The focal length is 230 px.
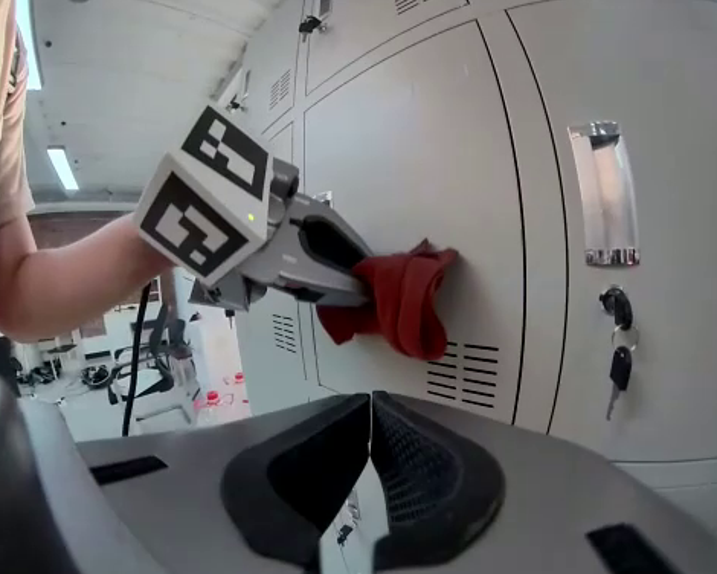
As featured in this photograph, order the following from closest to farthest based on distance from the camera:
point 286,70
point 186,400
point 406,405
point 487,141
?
point 406,405 < point 487,141 < point 286,70 < point 186,400

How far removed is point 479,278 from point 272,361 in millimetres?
393

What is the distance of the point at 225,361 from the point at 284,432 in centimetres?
160.7

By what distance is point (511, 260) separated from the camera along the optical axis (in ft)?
0.51

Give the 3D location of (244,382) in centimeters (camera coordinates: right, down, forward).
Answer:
(-29.6, 24.8, 54.9)

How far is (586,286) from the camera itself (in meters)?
0.12

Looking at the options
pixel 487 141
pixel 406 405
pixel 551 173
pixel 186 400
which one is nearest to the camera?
pixel 406 405

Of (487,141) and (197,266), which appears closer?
(197,266)

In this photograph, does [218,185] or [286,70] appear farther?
[286,70]

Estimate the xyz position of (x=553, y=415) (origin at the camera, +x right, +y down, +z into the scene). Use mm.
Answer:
(159, 109, 141)

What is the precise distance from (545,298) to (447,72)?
0.725ft

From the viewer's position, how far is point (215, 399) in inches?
43.93

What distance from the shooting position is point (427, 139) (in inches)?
7.30

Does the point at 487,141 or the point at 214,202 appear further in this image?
the point at 487,141

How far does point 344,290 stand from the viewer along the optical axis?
18.6 cm

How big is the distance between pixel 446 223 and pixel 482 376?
138 mm

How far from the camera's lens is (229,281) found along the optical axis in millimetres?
144

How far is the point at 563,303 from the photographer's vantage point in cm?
13.3

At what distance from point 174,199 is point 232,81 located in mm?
2155

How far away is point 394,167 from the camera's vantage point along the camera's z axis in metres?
0.21

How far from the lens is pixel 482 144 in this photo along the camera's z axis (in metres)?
0.16

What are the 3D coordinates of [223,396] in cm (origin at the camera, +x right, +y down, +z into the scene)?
(-77.4, 62.5, 116.4)

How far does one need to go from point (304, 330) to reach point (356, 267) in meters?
0.18
